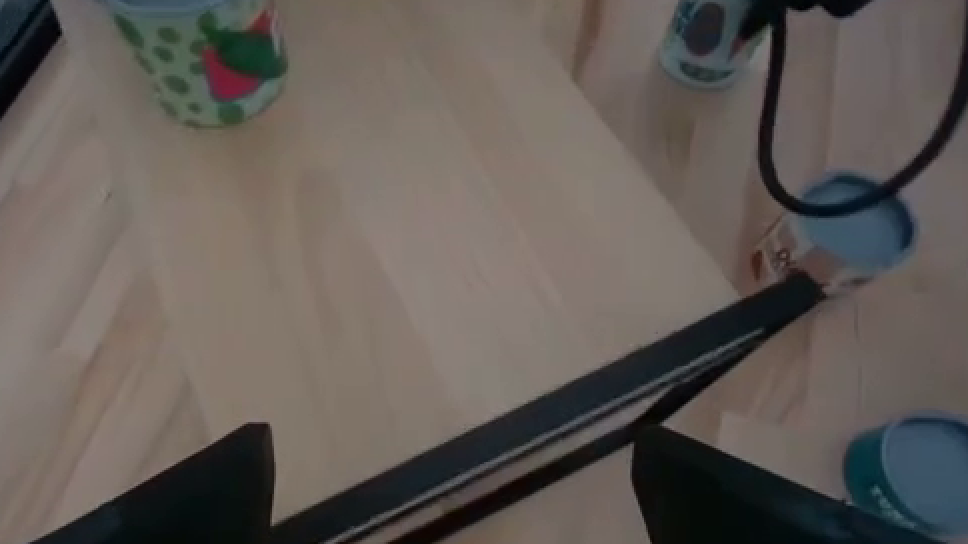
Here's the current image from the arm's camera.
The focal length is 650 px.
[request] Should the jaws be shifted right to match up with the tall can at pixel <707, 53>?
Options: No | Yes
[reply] Yes
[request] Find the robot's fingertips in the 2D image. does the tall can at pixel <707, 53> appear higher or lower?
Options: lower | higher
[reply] higher
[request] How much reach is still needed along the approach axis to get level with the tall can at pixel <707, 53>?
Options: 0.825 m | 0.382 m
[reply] 0.382 m
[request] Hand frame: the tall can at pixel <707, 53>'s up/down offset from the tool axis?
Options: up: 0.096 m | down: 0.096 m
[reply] up: 0.096 m
